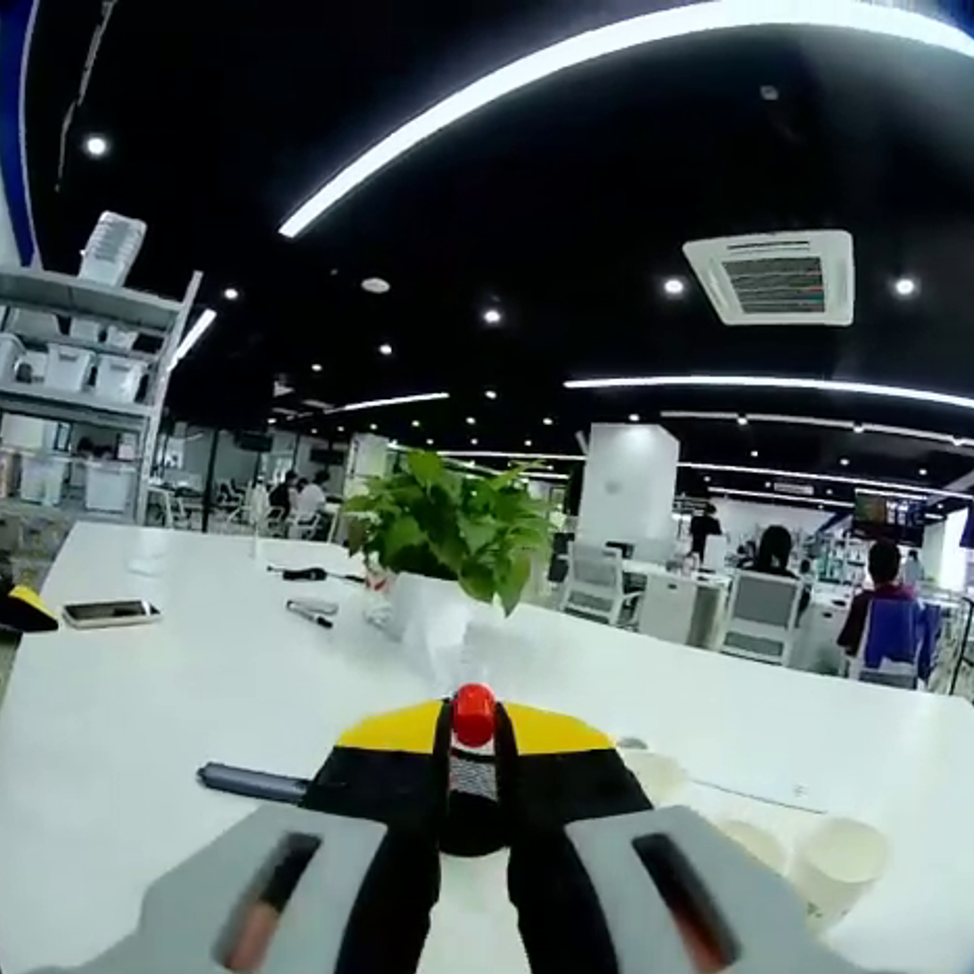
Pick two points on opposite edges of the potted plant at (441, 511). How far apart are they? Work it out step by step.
Actual size ≈ 27.1 cm
Opposite edges: (409, 452), (490, 602)
Size in pixels = √((490 - 409)² + (602 - 452)²) = 170 px
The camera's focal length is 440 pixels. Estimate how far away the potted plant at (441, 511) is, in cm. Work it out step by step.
Distance = focal length · actual size / size in pixels = 440 · 27.1 / 170 = 70.1 cm
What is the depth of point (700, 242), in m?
1.683
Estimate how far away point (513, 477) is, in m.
0.755
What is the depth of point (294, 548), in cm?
161.3
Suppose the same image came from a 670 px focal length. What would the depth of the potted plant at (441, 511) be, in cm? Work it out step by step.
Distance = focal length · actual size / size in pixels = 670 · 27.1 / 170 = 106.8 cm
